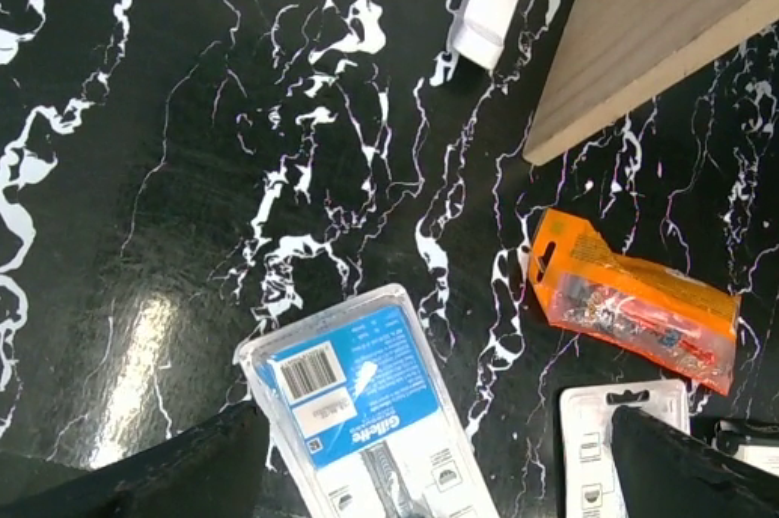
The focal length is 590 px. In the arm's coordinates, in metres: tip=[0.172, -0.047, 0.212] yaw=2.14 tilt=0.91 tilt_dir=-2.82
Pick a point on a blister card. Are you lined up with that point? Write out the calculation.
Blister card: pixel (347, 384)
Going straight down, the gripper lands at: (344, 380)
Error right in the picture ≈ 0.001 m
Error up in the picture ≈ -0.003 m
Picture right, in the arm's axes = (cos(yaw), sin(yaw)) = (cos(2.14), sin(2.14)) = (-0.539, 0.842)
Picture up, in the arm's axes = (-sin(yaw), cos(yaw)) = (-0.842, -0.539)
Move = error right × picture right + error up × picture up = 0.001 × (-0.539, 0.842) + (-0.003) × (-0.842, -0.539) = (0.002, 0.002) m
Goal = tip + move = (0.172, -0.047) + (0.002, 0.002) = (0.174, -0.045) m
Distance to move = √(0.002² + 0.002²) = 0.003 m
Lined up (within 0.02 m)? 0.003 < 0.02, so yes
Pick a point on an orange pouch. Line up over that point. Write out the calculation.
Orange pouch: pixel (641, 306)
Going straight down, the gripper lands at: (344, 380)
Error right in the picture ≈ 0.187 m
Error up in the picture ≈ 0.046 m
Picture right, in the arm's axes = (cos(yaw), sin(yaw)) = (cos(2.14), sin(2.14)) = (-0.539, 0.842)
Picture up, in the arm's axes = (-sin(yaw), cos(yaw)) = (-0.842, -0.539)
Move = error right × picture right + error up × picture up = 0.187 × (-0.539, 0.842) + 0.046 × (-0.842, -0.539) = (-0.140, 0.133) m
Goal = tip + move = (0.172, -0.047) + (-0.140, 0.133) = (0.032, 0.086) m
Distance to move = √((-0.140)² + 0.133²) = 0.193 m
Already lined up (within 0.02 m)? 0.193 ≥ 0.02, so no
